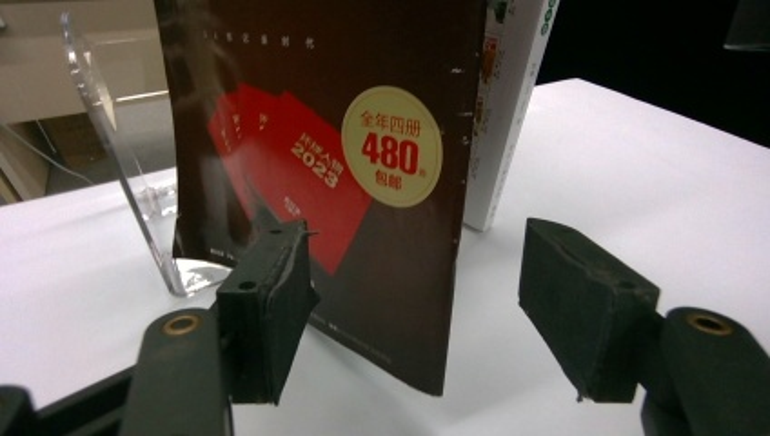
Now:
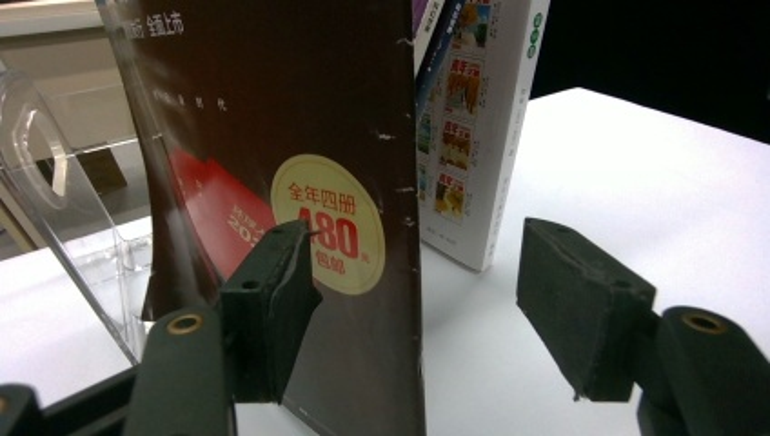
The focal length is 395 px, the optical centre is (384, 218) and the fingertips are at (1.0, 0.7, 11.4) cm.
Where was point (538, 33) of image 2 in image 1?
[552, 13]
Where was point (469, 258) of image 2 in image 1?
[472, 220]
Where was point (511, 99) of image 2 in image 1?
[523, 71]
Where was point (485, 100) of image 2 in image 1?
[499, 72]
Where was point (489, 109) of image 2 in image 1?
[502, 80]
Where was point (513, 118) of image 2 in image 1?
[523, 90]
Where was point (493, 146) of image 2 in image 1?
[503, 113]
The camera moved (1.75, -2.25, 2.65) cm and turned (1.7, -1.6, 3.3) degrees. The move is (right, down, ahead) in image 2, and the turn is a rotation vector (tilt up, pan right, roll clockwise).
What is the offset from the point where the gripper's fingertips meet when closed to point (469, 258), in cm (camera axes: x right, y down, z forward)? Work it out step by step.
In image 1: (472, 220)
Lens distortion: small
With the camera's turn undone = (472, 220) rotated by (-1.7, 1.6, -3.3) degrees = (484, 226)
Shift in y = 226 − 258 = -32 px
Pixels from centre = 226 − 218 = 8 px
Depth = (focal length × move down − pixels from centre × move ahead) / shift = (395 × (-2.25) − 8 × 2.65) / (-32) = (-888.75 − 21.2) / (-32) = -909.95 / (-32) = 28.4 cm
Right of the camera = (x − centre x) × depth / focal length = (469 − 384) × 28.4 / 395 = 6.1 cm
Down from the camera = (y − centre y) × depth / focal length = (258 − 218) × 28.4 / 395 = 2.9 cm
From the fingertips = (right, down, depth) − fingertips = (6.1, 2.9, 28.4) − (1.0, 0.7, 11.4) = (5.1, 2.2, 17.0) cm
Between the fingers? no
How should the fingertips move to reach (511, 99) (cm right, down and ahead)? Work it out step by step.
In image 1: (523, 71)
Lens distortion: small
With the camera's turn undone = (523, 71) rotated by (-1.7, 1.6, -3.3) degrees = (526, 75)
Shift in y = 75 − 99 = -24 px
Pixels from centre = 75 − 218 = -143 px
Depth = (focal length × move down − pixels from centre × move ahead) / shift = (395 × (-2.25) − (-143) × 2.65) / (-24) = (-888.75 − (-378.95)) / (-24) = -509.8 / (-24) = 21.2 cm
Right of the camera = (x − centre x) × depth / focal length = (511 − 384) × 21.2 / 395 = 6.8 cm
Down from the camera = (y − centre y) × depth / focal length = (99 − 218) × 21.2 / 395 = -6.4 cm
From the fingertips = (right, down, depth) − fingertips = (6.8, -6.4, 21.2) − (1.0, 0.7, 11.4) = (5.8, -7.1, 9.8) cm
Between the fingers? no
